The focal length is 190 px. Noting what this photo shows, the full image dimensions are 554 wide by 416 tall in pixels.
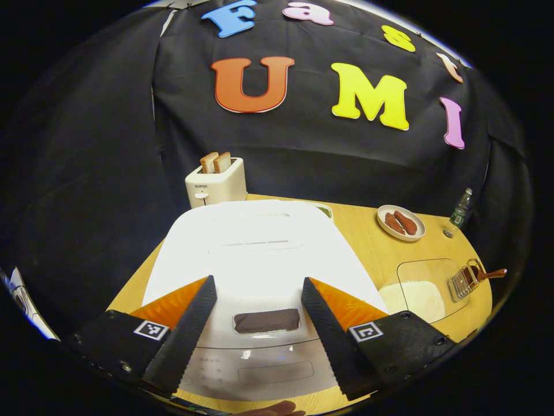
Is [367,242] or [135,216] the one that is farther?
[135,216]

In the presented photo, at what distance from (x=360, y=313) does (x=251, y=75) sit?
0.765 m

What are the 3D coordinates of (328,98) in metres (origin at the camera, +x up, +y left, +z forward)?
(0.463, -0.196, 0.554)

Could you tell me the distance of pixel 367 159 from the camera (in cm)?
65.7

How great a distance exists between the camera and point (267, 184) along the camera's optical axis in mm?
743

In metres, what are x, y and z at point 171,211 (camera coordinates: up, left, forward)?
(-0.015, 0.491, 0.760)

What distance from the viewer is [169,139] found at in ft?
2.022

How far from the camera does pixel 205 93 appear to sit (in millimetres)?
528

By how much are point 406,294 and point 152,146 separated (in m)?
0.976

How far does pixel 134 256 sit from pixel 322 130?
97.2 centimetres

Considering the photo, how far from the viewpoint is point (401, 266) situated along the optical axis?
381 mm

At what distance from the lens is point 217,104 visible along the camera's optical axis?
22.03 inches

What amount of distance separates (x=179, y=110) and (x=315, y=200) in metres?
0.705

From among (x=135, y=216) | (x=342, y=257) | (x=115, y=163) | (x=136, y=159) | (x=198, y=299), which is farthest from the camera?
(x=135, y=216)

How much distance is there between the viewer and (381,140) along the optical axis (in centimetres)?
60.9

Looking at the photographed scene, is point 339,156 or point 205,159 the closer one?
point 205,159

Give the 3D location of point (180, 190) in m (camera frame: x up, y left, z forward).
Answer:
(0.092, 0.431, 0.744)

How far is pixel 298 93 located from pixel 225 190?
19.08 inches

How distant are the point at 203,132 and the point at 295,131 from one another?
34.8 cm

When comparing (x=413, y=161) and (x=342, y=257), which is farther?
(x=413, y=161)

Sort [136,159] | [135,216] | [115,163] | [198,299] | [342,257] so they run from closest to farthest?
1. [198,299]
2. [342,257]
3. [115,163]
4. [136,159]
5. [135,216]

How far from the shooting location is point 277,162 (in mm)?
694

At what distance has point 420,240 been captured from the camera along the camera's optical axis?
18.65 inches
